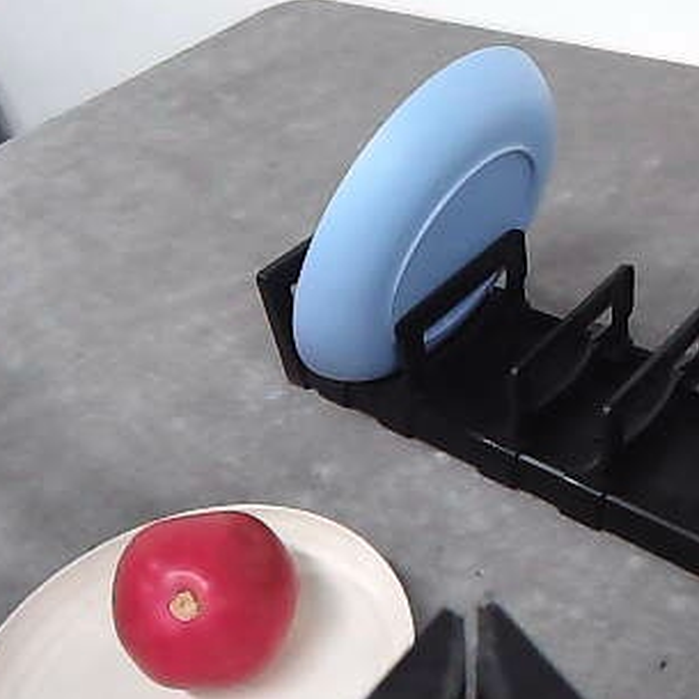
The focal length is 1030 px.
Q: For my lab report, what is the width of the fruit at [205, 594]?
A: 8 cm
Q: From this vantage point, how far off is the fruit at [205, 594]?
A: 42 cm
